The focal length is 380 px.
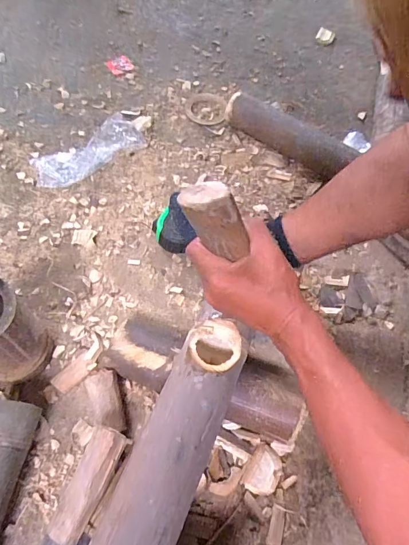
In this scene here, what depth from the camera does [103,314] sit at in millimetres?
599

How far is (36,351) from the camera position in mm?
508

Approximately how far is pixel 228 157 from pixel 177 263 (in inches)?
10.62

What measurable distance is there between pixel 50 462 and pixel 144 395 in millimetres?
144

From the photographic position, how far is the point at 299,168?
0.78m

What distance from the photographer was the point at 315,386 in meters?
0.31

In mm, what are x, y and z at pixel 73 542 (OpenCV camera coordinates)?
(-147, 303, 428)

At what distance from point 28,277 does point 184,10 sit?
841 millimetres

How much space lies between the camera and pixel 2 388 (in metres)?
0.53

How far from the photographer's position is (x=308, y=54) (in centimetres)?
98.0

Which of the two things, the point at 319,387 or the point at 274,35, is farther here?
the point at 274,35

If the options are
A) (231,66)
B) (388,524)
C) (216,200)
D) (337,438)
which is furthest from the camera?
(231,66)

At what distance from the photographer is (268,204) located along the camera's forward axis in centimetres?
74.0

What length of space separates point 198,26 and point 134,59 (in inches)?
8.39

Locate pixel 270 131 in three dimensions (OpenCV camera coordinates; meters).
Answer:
(0.137, -0.292, 0.787)

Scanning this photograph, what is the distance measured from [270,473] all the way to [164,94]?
0.77 meters

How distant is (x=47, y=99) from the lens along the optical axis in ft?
2.67

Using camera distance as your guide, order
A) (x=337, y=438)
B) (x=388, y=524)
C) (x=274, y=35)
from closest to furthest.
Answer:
(x=388, y=524) → (x=337, y=438) → (x=274, y=35)

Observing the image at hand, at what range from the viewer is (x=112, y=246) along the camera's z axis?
66.5cm

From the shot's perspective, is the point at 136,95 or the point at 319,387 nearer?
the point at 319,387

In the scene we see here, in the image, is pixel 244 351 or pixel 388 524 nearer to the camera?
pixel 388 524

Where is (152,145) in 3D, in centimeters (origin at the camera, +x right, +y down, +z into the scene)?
(-10.6, -26.0, 78.0)
